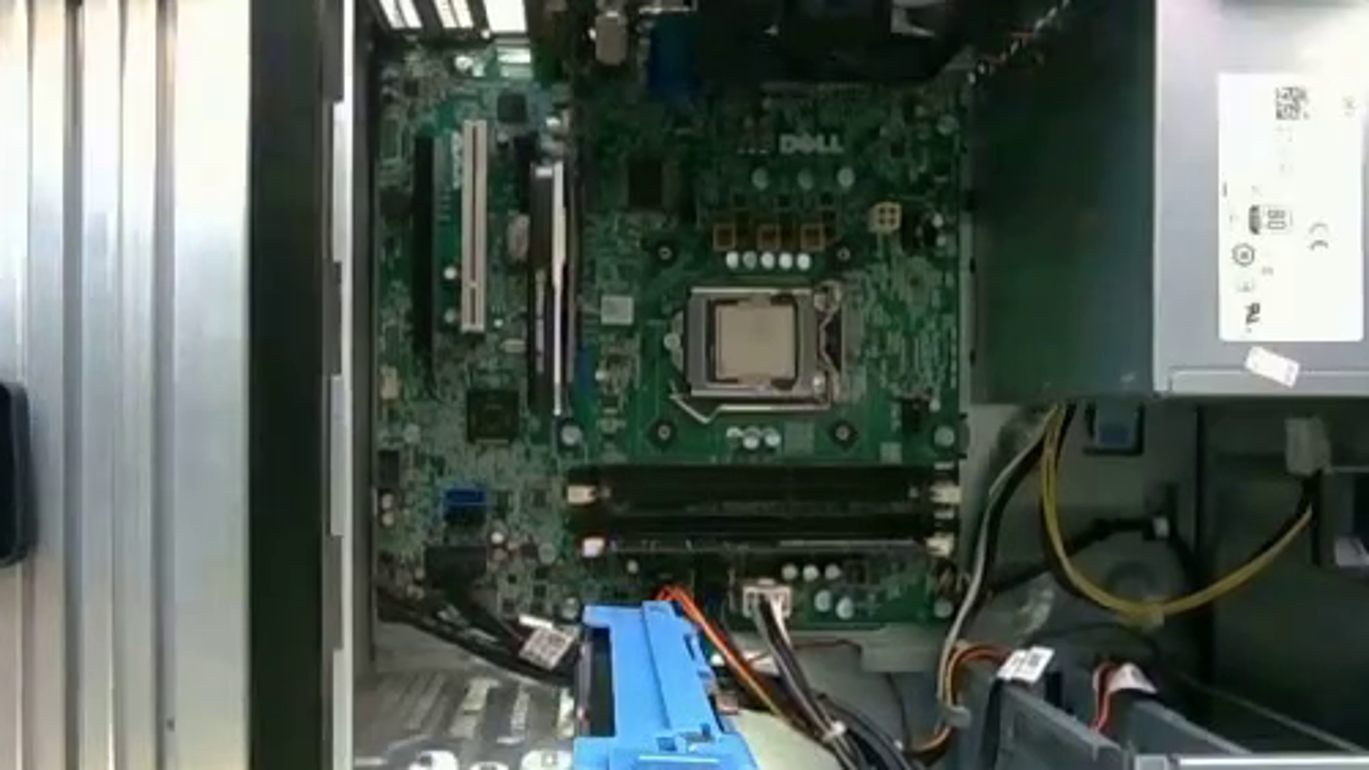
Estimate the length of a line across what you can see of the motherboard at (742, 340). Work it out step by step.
Actual size ≈ 24.5 cm
Edges: (377, 327), (962, 348)
Size in the image = sqrt((962 - 377)^2 + (348 - 327)^2) = 585 px
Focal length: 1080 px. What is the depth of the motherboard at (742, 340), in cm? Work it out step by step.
Depth = focal length * actual size / size in the image = 1080 * 24.5 / 585 = 45.2 cm
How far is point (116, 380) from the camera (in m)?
0.466
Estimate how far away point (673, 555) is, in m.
0.446
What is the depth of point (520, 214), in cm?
44.6
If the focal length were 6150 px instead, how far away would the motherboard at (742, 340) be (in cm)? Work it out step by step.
Depth = focal length * actual size / size in the image = 6150 * 24.5 / 585 = 257.6 cm
